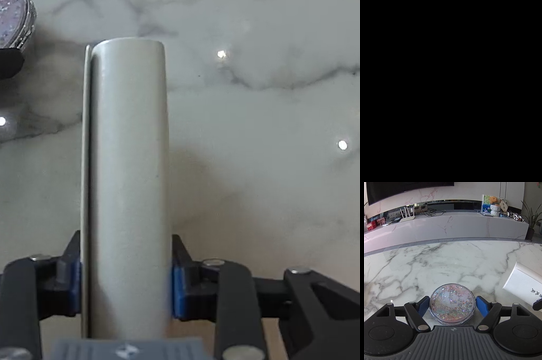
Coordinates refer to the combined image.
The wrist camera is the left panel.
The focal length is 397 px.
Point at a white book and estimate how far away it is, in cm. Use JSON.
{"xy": [127, 164], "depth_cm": 11.5}
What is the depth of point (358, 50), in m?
0.21
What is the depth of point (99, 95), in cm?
12.3
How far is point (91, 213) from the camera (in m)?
0.11
